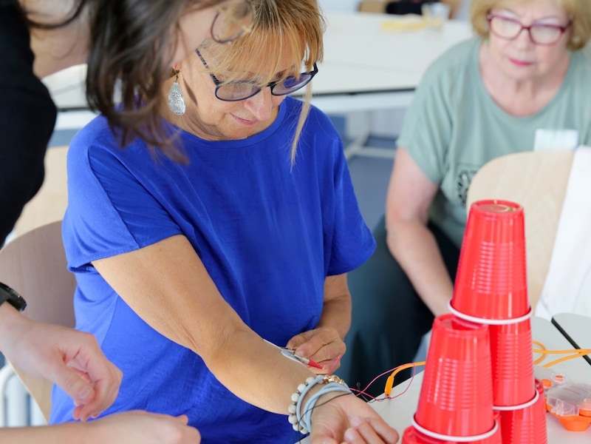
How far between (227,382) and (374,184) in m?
3.14

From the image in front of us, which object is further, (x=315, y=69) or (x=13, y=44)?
(x=315, y=69)

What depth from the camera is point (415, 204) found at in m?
2.04

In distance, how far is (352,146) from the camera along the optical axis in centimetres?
467

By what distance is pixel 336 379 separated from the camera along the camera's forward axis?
1073mm

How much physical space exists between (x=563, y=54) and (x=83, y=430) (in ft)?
5.39

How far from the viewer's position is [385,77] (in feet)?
9.95

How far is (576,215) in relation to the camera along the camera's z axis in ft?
5.74

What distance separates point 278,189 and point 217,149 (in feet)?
0.49

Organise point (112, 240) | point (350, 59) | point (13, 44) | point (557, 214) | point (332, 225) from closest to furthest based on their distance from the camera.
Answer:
point (13, 44)
point (112, 240)
point (332, 225)
point (557, 214)
point (350, 59)

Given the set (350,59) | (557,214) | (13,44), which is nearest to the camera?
(13,44)

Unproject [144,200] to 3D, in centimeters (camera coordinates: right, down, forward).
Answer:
(-24, -3, 115)

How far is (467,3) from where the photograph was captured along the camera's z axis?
16.9 ft

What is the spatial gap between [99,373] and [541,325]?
78cm

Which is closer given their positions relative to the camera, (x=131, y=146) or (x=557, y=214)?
(x=131, y=146)

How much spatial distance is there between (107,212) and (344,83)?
1.94 metres

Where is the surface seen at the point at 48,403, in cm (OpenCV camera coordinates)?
(-50, 36, 147)

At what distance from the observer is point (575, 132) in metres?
1.98

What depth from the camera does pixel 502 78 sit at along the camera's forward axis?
1996 millimetres

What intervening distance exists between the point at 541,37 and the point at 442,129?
0.35 meters

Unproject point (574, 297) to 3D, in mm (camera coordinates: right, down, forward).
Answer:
(652, 175, 1711)

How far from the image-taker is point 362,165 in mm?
4496

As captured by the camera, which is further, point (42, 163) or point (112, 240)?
point (112, 240)
